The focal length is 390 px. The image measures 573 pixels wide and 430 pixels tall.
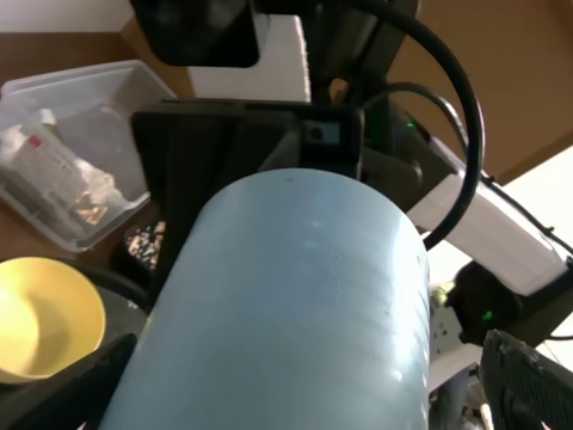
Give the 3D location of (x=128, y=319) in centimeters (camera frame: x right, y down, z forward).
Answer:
(-19.8, 13.2, 50.1)

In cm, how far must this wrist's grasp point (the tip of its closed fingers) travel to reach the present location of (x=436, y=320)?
39.0

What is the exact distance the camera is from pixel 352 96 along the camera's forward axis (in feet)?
0.789

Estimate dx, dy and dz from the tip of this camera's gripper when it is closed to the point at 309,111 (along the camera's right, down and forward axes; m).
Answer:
(0.004, -0.077, 0.068)

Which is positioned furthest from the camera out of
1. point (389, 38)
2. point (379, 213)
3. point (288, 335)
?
point (389, 38)

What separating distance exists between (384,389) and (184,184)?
0.098 meters

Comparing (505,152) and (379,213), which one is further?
(505,152)

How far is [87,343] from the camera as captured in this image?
1.367 ft

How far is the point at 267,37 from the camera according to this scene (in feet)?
0.529

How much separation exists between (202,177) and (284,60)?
2.62 inches

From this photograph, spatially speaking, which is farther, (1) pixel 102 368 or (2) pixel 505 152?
(2) pixel 505 152

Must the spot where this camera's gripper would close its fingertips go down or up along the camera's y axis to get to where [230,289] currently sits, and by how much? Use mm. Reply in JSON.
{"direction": "up", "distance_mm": 19}

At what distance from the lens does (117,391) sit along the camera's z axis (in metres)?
0.078

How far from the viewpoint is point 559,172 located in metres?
2.192

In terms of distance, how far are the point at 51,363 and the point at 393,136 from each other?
1.299 ft

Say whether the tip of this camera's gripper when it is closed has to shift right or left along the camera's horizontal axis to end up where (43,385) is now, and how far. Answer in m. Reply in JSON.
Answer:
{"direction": "left", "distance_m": 0.049}

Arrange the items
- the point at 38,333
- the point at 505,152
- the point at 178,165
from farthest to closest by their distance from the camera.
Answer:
the point at 505,152, the point at 38,333, the point at 178,165

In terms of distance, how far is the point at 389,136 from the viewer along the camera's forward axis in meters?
0.237

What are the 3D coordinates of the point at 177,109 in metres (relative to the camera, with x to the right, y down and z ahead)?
(-0.045, -0.044, 0.165)

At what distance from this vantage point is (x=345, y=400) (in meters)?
0.067

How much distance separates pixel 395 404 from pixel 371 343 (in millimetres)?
12

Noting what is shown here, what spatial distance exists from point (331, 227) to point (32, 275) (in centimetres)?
42.1

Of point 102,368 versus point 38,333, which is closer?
point 102,368

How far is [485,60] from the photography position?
0.791 meters

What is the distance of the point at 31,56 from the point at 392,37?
662 millimetres

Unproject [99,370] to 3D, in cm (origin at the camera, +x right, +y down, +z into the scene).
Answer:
(-3.7, 3.1, 7.9)

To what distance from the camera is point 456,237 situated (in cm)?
30.8
